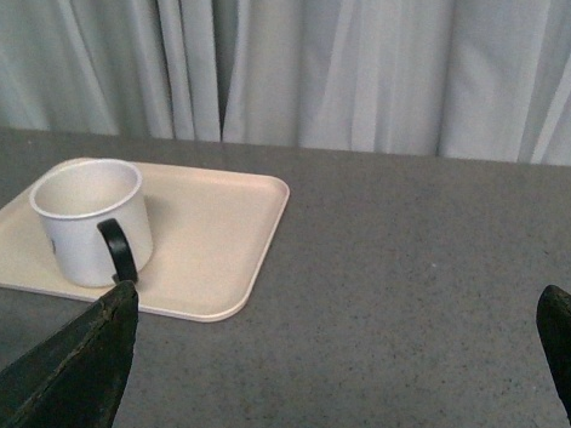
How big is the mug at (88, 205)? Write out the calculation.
Real span ≈ 12.0 cm
Edge pixels: (81, 162), (101, 286)
Span in pixels = √((101 − 81)² + (286 − 162)²) = 126 px
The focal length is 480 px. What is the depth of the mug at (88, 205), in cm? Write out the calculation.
Depth = focal length × real span ÷ span in pixels = 480 × 12.0 ÷ 126 = 45.7 cm
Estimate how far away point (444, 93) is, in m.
0.611
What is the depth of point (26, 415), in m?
0.064
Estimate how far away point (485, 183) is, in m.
0.600
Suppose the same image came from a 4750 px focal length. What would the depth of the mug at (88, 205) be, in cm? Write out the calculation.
Depth = focal length × real span ÷ span in pixels = 4750 × 12.0 ÷ 126 = 452.4 cm
